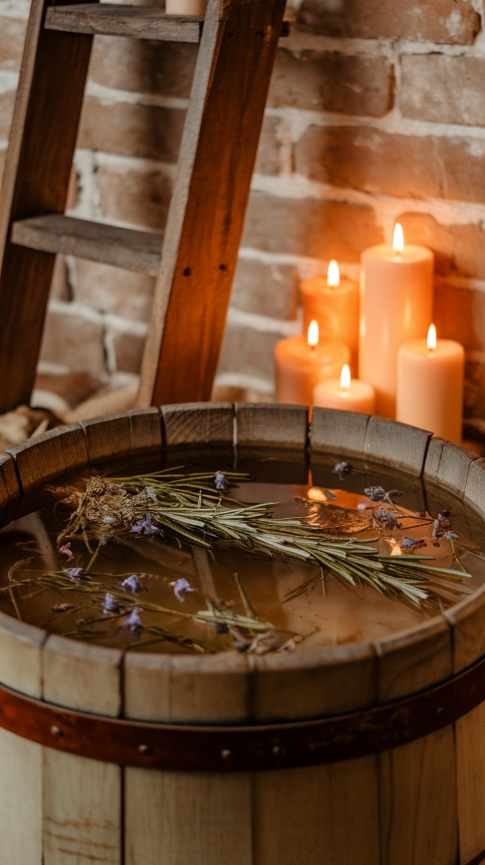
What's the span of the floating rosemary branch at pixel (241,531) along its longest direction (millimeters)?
Approx. 323mm.
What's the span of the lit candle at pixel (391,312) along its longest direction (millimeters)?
Approx. 189mm.
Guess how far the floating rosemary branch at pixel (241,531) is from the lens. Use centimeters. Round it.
Approx. 109cm.
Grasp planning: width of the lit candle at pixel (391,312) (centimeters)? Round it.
Approx. 7cm.
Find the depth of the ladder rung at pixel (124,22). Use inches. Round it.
Approx. 51in.
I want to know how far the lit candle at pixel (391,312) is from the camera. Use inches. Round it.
Approx. 54in.
